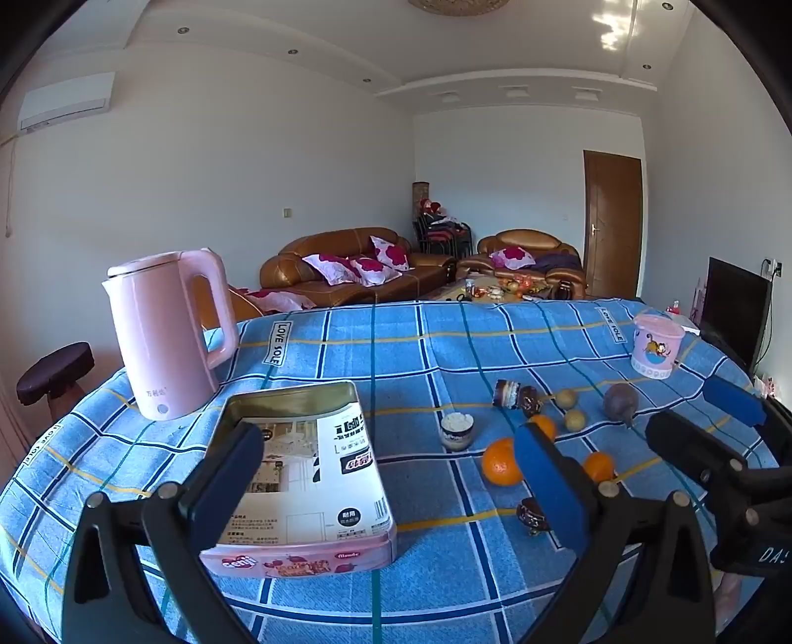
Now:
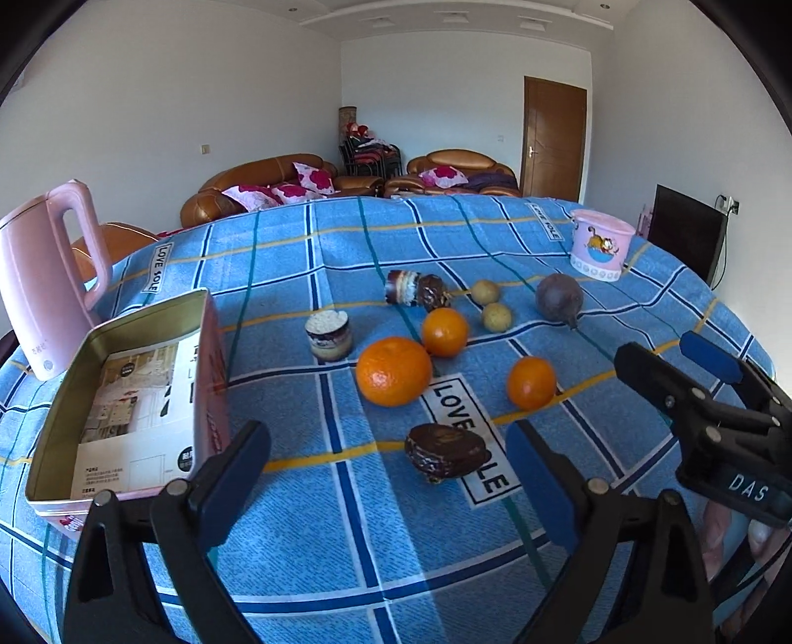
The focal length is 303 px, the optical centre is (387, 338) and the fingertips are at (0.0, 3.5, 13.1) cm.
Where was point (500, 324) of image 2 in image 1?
[577, 426]
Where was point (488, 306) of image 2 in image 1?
[569, 412]
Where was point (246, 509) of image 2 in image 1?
[403, 553]
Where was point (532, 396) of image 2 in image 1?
[597, 478]
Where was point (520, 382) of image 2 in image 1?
[590, 470]
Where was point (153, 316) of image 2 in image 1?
[297, 395]
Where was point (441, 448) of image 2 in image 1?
[542, 512]
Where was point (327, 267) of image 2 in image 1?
[441, 369]
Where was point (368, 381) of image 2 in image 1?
[492, 469]
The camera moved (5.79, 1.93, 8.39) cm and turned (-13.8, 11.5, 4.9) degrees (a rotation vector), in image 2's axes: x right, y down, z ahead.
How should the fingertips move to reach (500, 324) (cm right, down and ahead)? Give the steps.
In image 1: (577, 426)
Lens distortion: too large to triangulate
Depth by eye ≈ 24.1 cm
Right of the camera ≈ 9.5 cm
Down from the camera ≈ -1.2 cm
From the fingertips = (right, down, depth) - fingertips = (9.5, -1.2, 24.1) - (0.0, 3.5, 13.1) = (9.5, -4.7, 11.0) cm
Between the fingers? no
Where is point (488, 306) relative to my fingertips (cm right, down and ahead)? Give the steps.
In image 1: (569, 412)
Lens distortion: too large to triangulate
Depth by eye ≈ 24.7 cm
Right of the camera ≈ 8.6 cm
Down from the camera ≈ -2.7 cm
From the fingertips = (right, down, depth) - fingertips = (8.6, -2.7, 24.7) - (0.0, 3.5, 13.1) = (8.6, -6.2, 11.6) cm
Between the fingers? no
